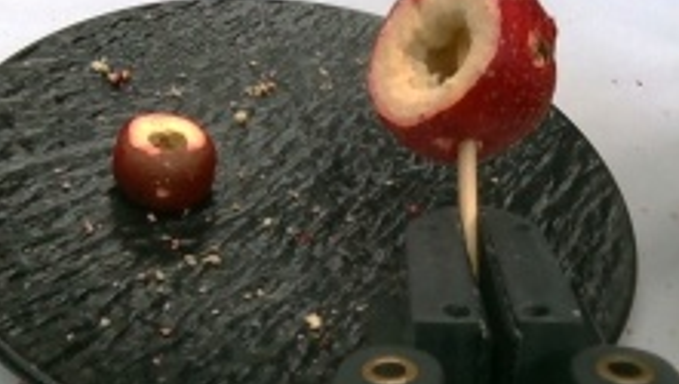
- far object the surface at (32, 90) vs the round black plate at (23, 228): The surface at (32, 90)
